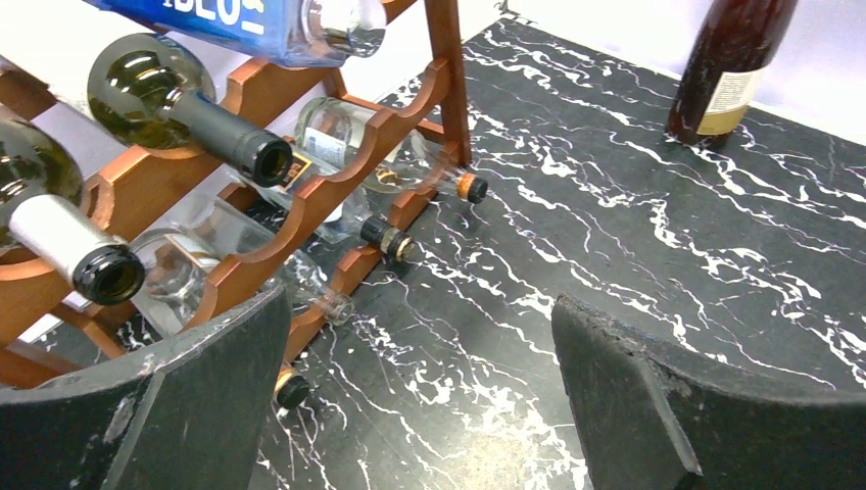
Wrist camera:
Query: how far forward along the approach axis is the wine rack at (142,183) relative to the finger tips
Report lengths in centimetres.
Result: 10.5 cm
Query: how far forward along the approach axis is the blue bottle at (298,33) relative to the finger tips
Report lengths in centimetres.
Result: 17.7 cm
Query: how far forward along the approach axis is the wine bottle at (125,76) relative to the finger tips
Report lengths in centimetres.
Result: 15.8 cm
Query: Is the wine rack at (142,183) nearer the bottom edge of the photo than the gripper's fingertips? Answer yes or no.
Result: No
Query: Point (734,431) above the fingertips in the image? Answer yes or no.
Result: No
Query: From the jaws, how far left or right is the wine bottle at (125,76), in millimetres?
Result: Left 172 mm
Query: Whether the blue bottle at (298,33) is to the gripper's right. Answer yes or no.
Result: No
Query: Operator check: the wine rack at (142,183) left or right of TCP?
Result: Left
